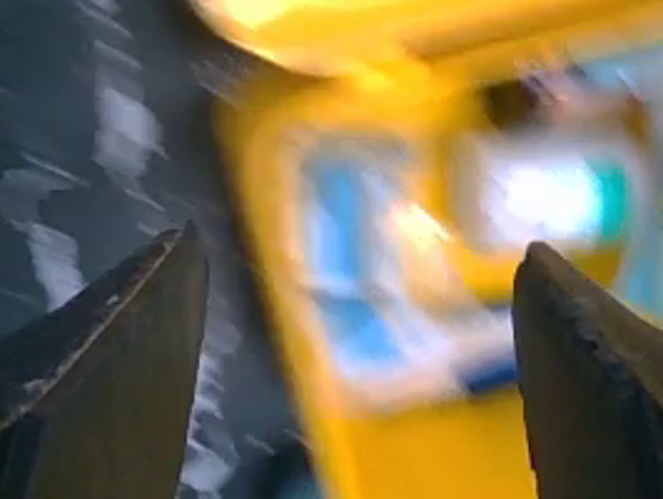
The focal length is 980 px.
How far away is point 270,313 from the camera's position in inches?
15.41

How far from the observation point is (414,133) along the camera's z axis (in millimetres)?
369

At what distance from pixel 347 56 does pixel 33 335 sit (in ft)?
0.51

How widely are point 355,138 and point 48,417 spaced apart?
0.27 meters

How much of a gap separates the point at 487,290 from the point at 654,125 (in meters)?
0.09

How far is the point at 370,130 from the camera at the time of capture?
356 millimetres

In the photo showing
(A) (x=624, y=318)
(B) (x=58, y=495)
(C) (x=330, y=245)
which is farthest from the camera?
(C) (x=330, y=245)

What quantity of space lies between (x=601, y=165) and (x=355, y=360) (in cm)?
11.3

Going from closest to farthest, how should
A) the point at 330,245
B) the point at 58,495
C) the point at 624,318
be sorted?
the point at 58,495
the point at 624,318
the point at 330,245

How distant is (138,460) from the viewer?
0.11m

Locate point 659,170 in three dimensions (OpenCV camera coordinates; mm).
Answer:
(115, -28, 338)

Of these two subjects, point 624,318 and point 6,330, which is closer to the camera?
point 624,318

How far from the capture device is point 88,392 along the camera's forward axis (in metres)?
0.09

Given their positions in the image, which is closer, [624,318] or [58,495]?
[58,495]

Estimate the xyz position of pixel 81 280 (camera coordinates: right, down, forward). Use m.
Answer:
(-0.093, 0.011, 0.372)

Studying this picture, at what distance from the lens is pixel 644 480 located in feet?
0.26

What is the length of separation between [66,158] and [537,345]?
0.27 meters

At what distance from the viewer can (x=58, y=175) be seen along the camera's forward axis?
0.36 meters

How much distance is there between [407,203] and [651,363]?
26.5cm

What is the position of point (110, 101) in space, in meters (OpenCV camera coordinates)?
(-0.080, -0.054, 0.355)

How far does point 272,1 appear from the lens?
250 mm

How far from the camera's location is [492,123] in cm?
36.4
